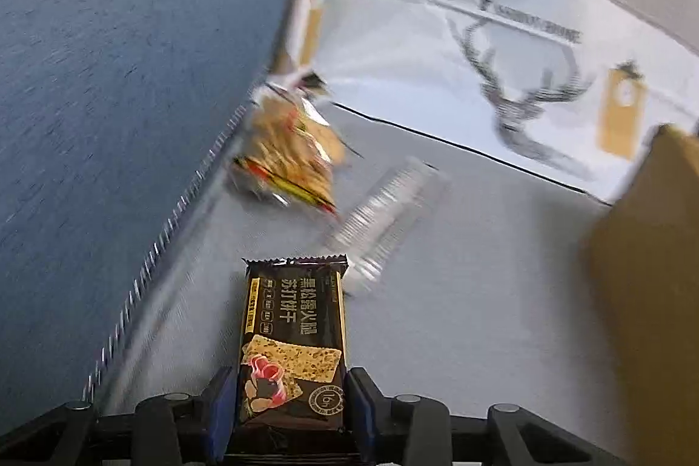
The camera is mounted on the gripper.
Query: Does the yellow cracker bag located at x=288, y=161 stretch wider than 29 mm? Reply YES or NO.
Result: YES
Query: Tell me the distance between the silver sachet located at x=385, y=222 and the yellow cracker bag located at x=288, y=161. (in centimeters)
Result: 7.2 cm
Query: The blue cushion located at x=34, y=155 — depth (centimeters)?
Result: 9.5 cm, roughly.
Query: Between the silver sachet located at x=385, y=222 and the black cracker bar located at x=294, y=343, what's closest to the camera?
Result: The black cracker bar is in front.
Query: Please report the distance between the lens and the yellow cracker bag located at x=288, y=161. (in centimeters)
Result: Around 27.7 cm.
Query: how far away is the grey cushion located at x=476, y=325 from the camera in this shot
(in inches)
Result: 9.6 in, roughly.
